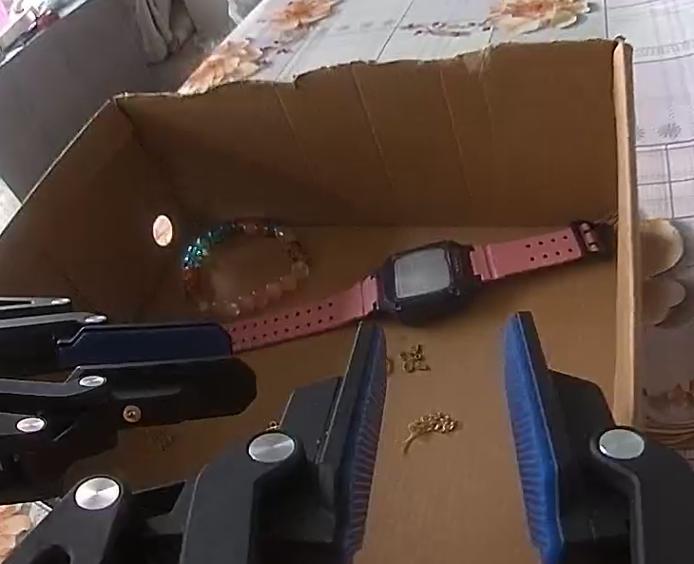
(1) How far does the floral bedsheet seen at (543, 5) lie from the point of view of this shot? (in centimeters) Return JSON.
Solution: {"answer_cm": 47.1}
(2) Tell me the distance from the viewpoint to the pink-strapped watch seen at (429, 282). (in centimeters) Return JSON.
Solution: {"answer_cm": 29.0}
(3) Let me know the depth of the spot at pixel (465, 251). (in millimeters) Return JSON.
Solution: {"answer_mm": 298}
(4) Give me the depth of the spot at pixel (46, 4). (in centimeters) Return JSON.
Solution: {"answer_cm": 140.0}
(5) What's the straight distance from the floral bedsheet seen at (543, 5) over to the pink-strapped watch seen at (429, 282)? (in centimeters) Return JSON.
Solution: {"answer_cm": 34.0}
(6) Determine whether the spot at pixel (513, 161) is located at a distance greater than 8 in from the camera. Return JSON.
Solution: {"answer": true}
